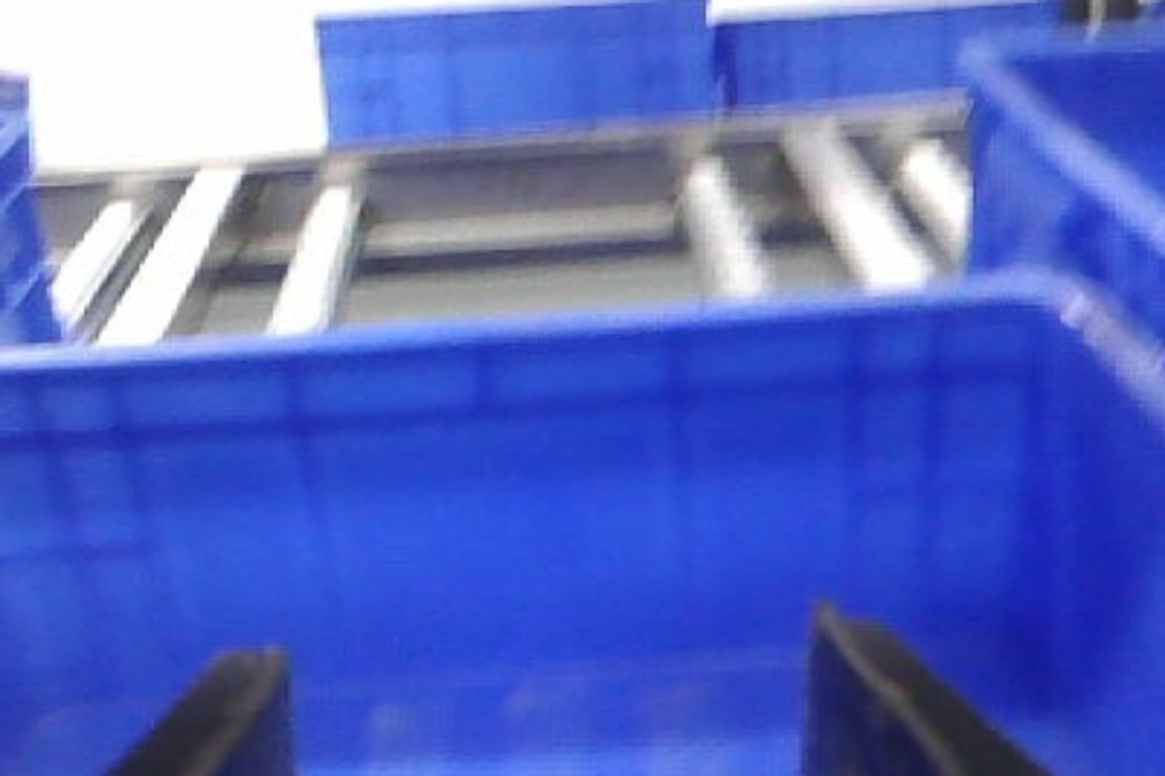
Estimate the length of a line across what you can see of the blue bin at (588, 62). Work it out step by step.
Actual span ≈ 41.9 cm
Edge pixels: (326, 82), (709, 59)
Span in pixels = √((709 - 326)² + (82 - 59)²) = 384 px
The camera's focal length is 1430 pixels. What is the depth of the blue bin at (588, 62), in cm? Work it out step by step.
Depth = focal length × actual span / span in pixels = 1430 × 41.9 / 384 = 156.0 cm
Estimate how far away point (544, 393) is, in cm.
51.8
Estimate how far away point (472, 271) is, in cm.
118.7
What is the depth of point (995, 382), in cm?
52.1
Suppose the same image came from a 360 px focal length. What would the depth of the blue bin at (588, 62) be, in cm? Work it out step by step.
Depth = focal length × actual span / span in pixels = 360 × 41.9 / 384 = 39.3 cm
